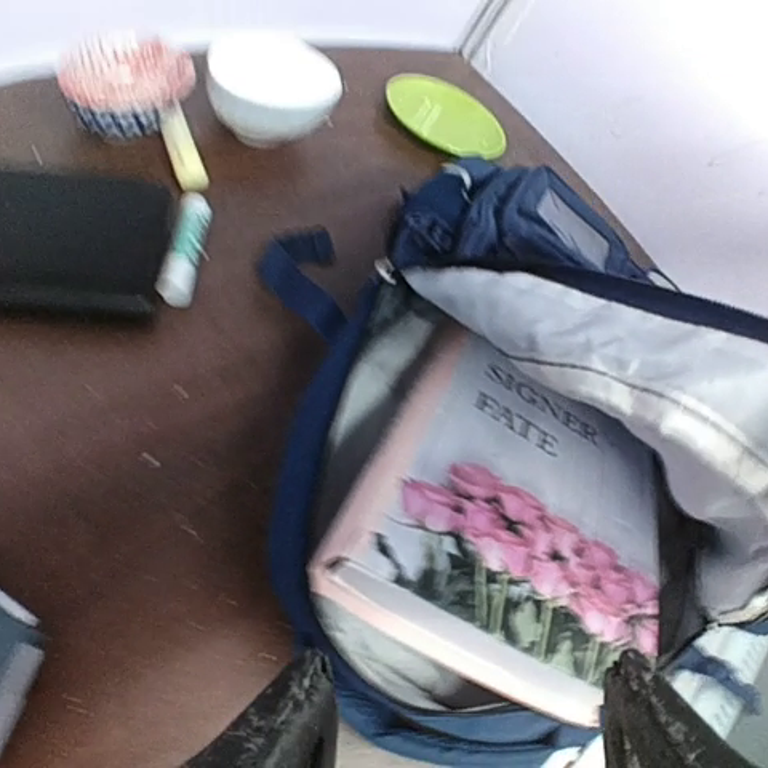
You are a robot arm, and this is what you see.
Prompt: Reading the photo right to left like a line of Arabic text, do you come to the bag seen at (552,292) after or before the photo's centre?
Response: Before

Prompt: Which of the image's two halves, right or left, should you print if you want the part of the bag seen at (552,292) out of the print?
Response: Left

